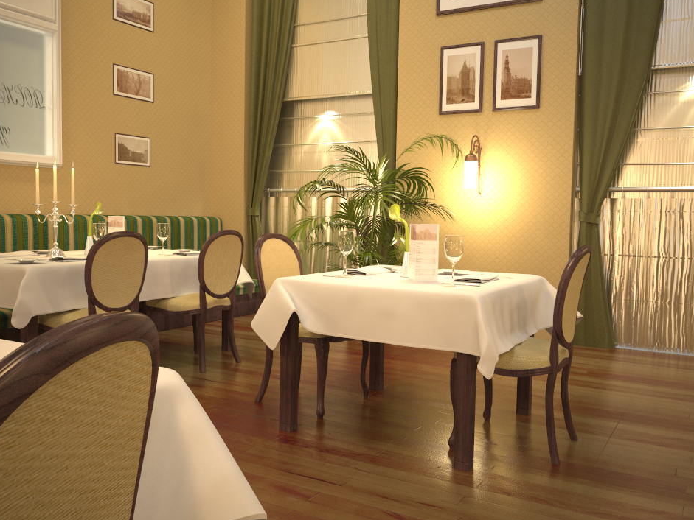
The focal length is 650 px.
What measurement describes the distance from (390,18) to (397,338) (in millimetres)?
4361

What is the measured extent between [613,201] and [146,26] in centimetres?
476

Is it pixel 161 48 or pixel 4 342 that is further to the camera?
pixel 161 48

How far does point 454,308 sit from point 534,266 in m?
3.19

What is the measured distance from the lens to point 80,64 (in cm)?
594

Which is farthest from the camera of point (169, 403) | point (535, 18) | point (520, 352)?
point (535, 18)

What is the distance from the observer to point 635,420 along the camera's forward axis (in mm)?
3463

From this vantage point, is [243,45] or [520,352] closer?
[520,352]

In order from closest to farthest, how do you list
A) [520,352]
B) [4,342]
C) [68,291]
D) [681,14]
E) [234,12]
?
[4,342] → [520,352] → [68,291] → [681,14] → [234,12]

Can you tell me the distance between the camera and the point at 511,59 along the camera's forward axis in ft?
18.5

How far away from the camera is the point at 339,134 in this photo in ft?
22.5

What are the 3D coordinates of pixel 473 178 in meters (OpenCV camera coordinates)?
(1.08, -0.70, 5.57)

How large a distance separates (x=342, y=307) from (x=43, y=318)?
188 cm

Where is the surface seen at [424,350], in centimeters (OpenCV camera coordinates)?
(62, 72, 522)

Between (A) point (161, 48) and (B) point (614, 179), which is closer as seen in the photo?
(B) point (614, 179)

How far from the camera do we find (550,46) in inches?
216

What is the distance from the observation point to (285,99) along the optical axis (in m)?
7.05

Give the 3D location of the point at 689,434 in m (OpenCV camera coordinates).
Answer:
(1.71, 0.88, 3.25)

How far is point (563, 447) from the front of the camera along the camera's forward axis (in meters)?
3.05

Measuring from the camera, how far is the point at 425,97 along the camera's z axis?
6091 mm

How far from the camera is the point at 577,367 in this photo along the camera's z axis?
4705 mm

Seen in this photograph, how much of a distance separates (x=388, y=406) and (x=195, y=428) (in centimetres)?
260

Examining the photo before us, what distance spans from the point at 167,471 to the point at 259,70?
6.46 m
